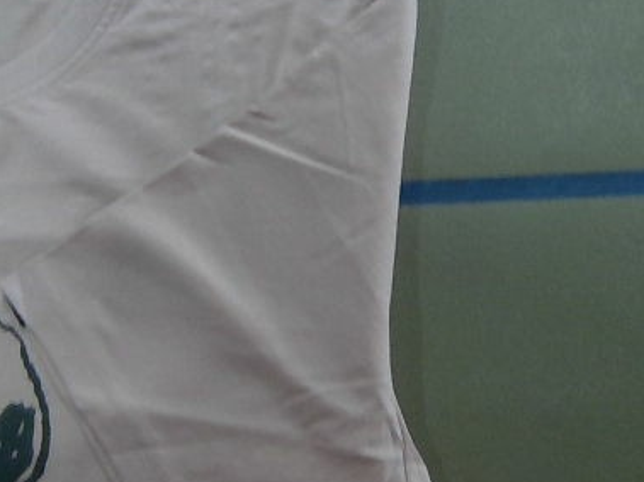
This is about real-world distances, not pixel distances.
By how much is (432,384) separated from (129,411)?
0.117 metres

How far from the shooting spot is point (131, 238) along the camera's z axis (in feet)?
1.062

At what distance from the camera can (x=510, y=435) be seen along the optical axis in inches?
11.23

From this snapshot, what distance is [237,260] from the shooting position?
0.315 meters

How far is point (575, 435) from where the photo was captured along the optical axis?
0.922 feet

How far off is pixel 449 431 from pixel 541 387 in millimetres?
37

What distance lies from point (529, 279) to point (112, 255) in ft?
0.545

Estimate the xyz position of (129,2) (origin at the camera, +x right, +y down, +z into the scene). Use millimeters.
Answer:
(-85, -105, 347)

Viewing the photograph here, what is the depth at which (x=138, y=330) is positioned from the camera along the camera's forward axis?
1.035ft

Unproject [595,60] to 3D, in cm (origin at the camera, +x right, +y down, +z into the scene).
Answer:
(10.8, -7.2, 30.6)

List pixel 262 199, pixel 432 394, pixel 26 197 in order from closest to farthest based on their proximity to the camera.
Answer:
pixel 432 394 < pixel 262 199 < pixel 26 197

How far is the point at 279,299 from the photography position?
309 mm

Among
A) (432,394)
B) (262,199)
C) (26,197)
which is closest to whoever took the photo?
(432,394)

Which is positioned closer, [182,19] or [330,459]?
[330,459]

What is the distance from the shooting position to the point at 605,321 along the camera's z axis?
286mm

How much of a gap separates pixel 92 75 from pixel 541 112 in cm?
19.1

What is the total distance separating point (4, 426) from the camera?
1.047 feet

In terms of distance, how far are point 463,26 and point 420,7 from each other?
0.020 metres

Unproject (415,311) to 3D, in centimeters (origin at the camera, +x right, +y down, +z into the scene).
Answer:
(3.6, 2.7, 30.0)

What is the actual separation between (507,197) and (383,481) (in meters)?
0.117

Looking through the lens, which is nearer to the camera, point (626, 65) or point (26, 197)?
point (626, 65)

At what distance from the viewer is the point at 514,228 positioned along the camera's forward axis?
0.299m
